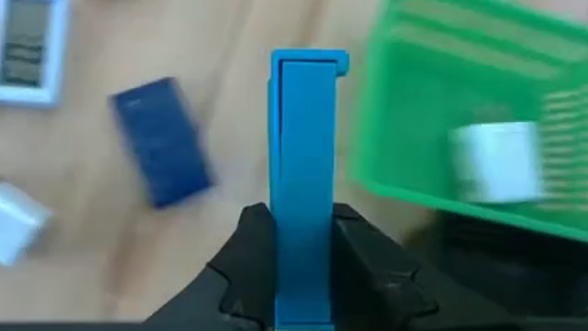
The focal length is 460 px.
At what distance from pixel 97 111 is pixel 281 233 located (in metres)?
0.176

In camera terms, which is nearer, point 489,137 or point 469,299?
point 469,299

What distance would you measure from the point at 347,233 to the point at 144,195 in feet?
0.563

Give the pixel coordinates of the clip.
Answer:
(304, 188)

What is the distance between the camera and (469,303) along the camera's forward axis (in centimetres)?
6.5

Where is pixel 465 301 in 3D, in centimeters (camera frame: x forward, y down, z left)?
(6.5, 1.8, -2.3)

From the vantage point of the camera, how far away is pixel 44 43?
218 millimetres

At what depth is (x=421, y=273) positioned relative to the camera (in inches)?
2.91

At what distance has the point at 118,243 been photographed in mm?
230

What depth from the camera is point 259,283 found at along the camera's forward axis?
69 mm

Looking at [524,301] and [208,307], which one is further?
[524,301]

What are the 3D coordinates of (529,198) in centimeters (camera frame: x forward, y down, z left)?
(26.0, 1.7, -12.7)

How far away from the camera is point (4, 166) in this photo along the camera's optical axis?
0.219 meters

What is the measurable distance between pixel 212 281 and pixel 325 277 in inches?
1.39

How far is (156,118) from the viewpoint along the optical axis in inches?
8.90

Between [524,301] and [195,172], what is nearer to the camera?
[195,172]

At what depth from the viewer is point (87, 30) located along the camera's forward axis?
0.236 m

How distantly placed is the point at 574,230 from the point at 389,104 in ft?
0.370

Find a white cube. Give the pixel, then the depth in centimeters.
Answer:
[496,161], 25.8 centimeters
